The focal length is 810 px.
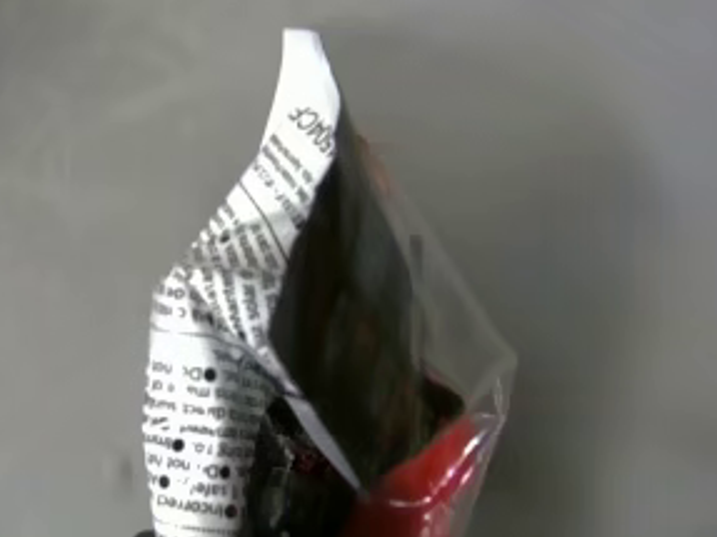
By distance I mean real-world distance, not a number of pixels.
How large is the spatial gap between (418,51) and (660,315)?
0.188 feet

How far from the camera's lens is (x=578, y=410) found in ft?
0.462

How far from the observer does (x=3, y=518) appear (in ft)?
0.449

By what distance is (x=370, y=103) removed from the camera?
0.431ft

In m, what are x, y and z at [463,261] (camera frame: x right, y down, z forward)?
(0.016, -0.001, 0.136)

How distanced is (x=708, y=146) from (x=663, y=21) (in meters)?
0.020

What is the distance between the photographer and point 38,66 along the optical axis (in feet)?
0.412

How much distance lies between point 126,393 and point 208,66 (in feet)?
0.186

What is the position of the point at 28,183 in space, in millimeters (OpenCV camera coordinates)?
(-55, -14, 128)

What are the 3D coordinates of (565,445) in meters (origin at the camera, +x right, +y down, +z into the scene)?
(0.033, 0.030, 0.142)

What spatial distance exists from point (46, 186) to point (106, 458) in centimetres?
4.9

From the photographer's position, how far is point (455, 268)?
135 millimetres

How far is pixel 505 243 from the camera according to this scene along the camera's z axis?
136 millimetres

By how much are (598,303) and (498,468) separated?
32 mm

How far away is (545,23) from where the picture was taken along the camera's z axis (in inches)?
5.18

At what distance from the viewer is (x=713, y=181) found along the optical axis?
5.39 inches

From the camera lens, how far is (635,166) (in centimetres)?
13.6

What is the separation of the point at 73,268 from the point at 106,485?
0.129 ft
